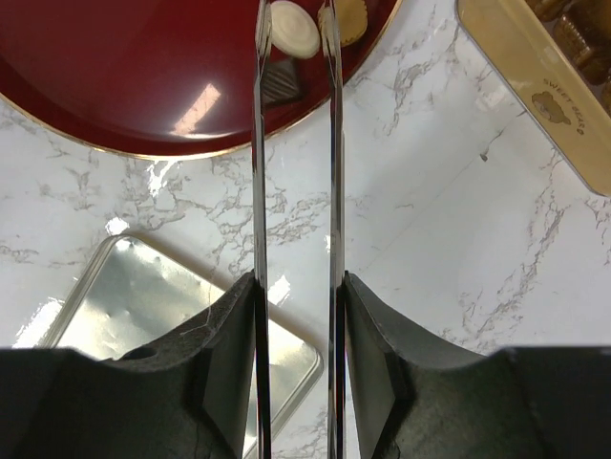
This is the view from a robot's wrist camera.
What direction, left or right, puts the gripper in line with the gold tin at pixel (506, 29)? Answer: Right, I think.
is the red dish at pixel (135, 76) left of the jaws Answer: yes
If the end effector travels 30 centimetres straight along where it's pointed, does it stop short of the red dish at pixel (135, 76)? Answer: no
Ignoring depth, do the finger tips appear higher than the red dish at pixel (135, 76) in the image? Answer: No.
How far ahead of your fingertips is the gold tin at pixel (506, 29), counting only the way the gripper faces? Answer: About 14 centimetres.
